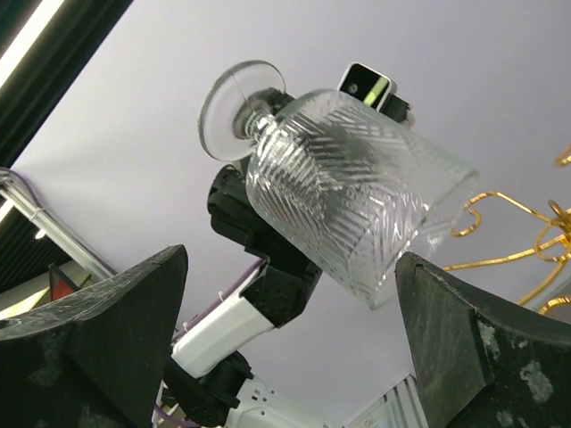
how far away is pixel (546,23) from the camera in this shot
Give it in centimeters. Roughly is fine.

66 cm

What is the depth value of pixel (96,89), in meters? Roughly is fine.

0.75 m

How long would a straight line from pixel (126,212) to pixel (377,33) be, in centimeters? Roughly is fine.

60 cm

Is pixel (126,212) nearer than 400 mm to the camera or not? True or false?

false

